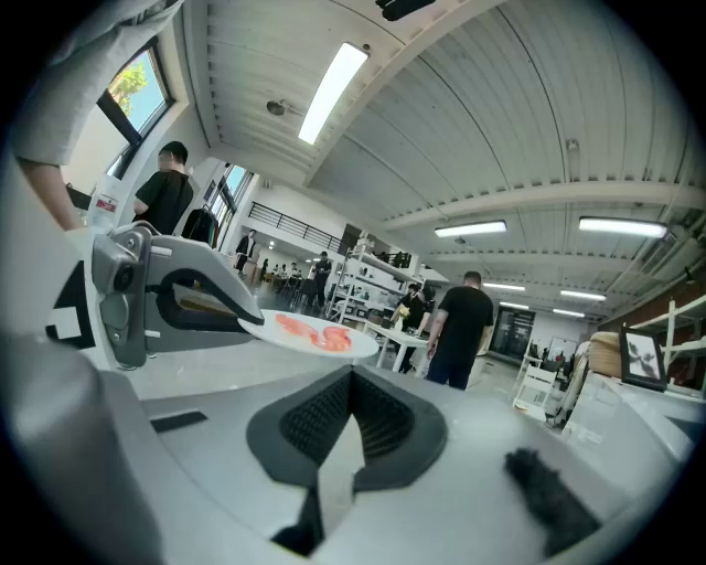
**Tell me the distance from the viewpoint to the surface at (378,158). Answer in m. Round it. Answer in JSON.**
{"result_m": 1.85}

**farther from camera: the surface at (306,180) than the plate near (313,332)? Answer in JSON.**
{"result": true}

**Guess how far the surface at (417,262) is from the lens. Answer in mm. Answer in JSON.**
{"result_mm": 4046}

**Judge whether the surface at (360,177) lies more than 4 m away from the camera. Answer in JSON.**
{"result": false}

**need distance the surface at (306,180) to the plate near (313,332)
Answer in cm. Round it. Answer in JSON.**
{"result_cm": 305}

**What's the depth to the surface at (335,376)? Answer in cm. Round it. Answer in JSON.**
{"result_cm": 9}

